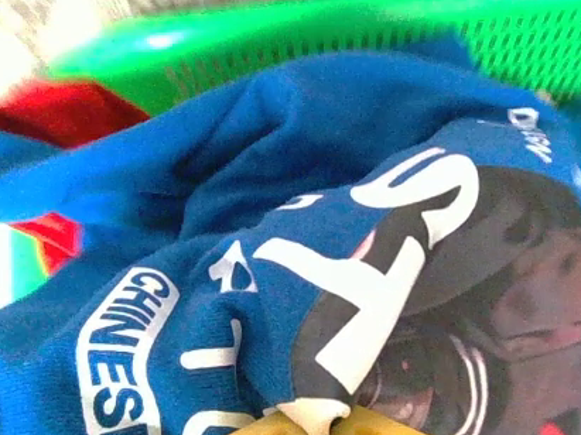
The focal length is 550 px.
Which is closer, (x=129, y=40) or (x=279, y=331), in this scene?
(x=279, y=331)

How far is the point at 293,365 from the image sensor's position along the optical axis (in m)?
0.08

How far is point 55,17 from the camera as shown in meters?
0.27

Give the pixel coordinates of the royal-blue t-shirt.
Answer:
(209, 211)

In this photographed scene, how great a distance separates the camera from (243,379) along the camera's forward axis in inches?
3.73

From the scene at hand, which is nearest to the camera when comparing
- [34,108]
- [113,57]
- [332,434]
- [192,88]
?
[332,434]

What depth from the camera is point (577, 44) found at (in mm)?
295

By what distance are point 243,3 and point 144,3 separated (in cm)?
4.7

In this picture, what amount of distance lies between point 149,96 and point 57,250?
0.10 metres

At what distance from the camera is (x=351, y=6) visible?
25.2cm

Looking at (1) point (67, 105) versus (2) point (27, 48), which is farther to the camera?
(2) point (27, 48)

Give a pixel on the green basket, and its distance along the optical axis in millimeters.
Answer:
(535, 13), 269 millimeters

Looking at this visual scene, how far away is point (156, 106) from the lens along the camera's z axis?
0.28 meters

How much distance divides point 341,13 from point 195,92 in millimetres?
84

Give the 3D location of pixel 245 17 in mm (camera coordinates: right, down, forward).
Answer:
(-20, -91, 252)

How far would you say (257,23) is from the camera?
251 mm

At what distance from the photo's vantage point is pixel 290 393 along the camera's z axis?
0.08m

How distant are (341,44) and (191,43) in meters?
0.07

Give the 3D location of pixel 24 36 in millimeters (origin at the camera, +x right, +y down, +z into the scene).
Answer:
(-129, -88, 273)
